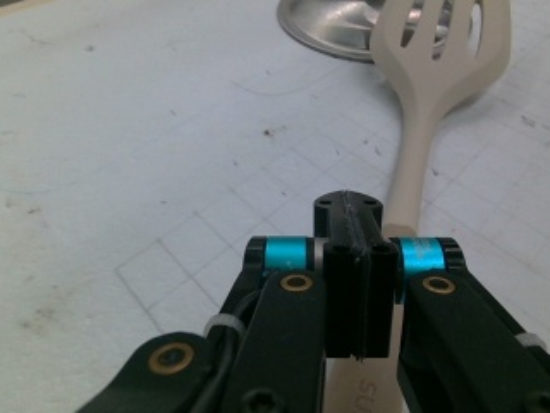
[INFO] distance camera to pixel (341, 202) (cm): 9
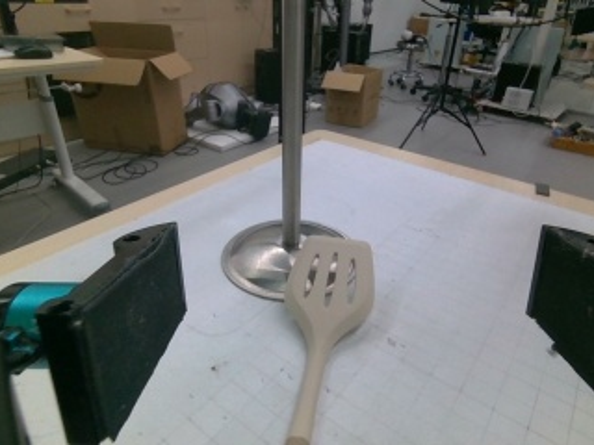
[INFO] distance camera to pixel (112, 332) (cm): 6
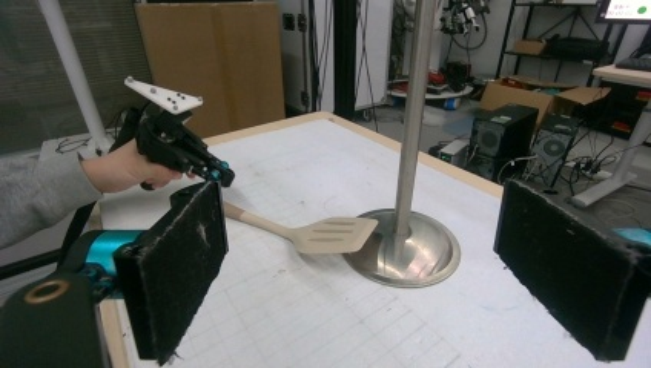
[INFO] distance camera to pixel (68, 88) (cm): 236
